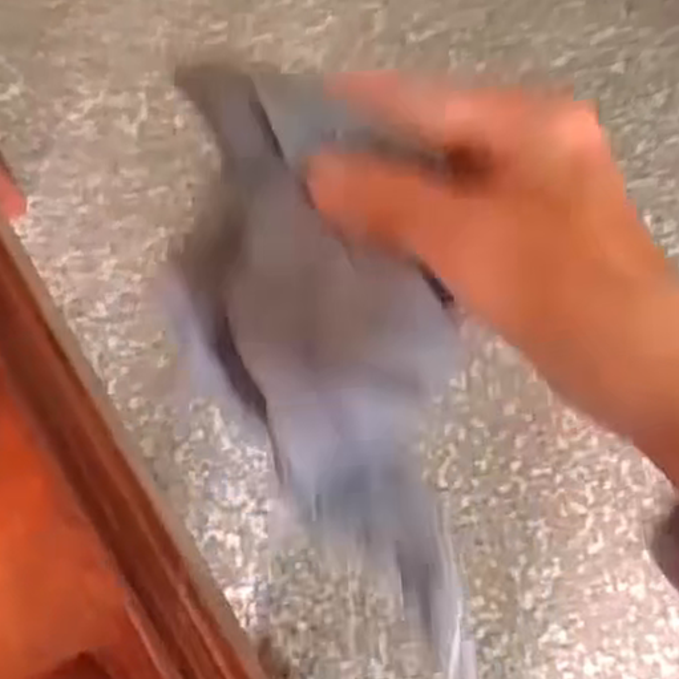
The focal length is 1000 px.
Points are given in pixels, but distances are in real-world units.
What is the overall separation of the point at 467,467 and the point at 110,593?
1.379 ft

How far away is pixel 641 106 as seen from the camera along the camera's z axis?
0.754m

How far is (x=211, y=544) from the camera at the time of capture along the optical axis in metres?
0.696

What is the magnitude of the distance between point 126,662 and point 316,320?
0.122m

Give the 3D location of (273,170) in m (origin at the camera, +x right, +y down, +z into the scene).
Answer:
(-0.020, -0.050, 0.294)

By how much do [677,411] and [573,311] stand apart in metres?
0.037

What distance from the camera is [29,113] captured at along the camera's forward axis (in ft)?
2.538

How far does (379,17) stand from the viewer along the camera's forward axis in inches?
30.85

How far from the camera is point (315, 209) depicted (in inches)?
11.47

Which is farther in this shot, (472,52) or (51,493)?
(472,52)

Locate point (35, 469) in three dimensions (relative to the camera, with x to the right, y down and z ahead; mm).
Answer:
(-100, 43, 330)

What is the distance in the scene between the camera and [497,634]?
678mm

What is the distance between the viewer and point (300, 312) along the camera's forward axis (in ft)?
0.976

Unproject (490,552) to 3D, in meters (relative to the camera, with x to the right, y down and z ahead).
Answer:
(0.105, 0.148, 0.693)

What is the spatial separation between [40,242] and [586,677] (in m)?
0.501

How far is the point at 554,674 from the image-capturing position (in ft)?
2.213

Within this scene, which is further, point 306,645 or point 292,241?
point 306,645

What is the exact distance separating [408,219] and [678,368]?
3.24 inches

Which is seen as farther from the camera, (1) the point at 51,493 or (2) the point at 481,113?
(1) the point at 51,493

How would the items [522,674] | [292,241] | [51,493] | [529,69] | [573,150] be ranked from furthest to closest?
[529,69] > [522,674] > [51,493] > [292,241] > [573,150]

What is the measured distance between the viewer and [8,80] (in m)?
0.775

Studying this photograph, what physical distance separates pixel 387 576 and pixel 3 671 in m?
0.397

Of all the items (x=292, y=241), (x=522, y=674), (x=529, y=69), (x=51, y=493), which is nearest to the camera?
(x=292, y=241)
